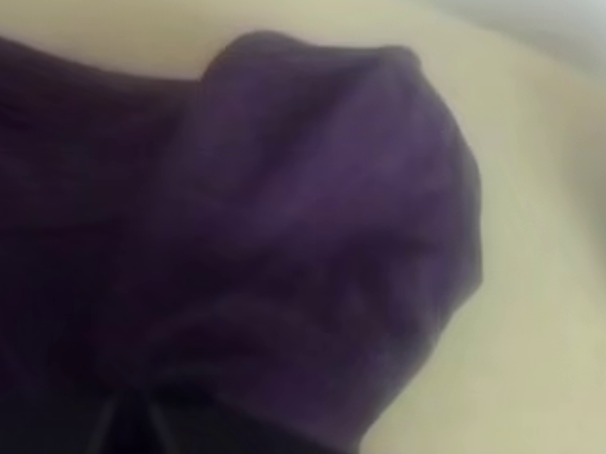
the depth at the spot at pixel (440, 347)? It's 0.24 m away.
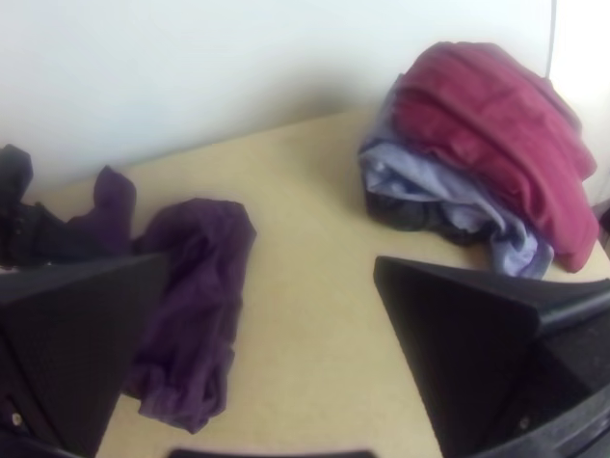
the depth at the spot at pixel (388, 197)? It's 0.31 m away.
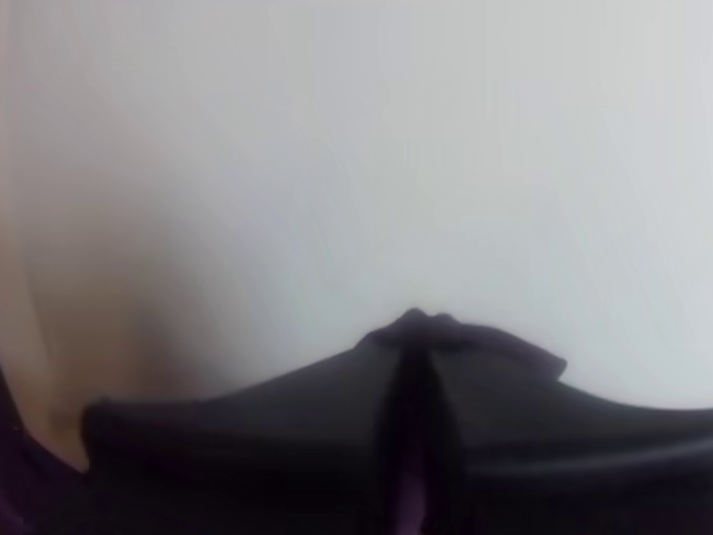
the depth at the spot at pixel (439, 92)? It's 0.45 m away.
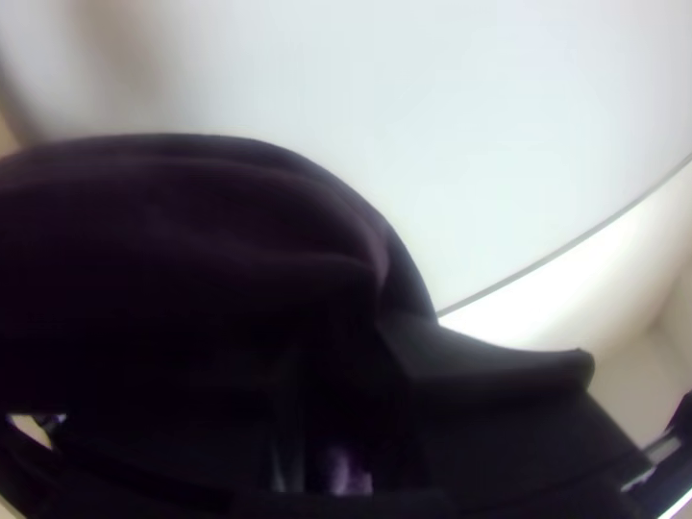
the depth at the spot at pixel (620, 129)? It's 0.43 m away.
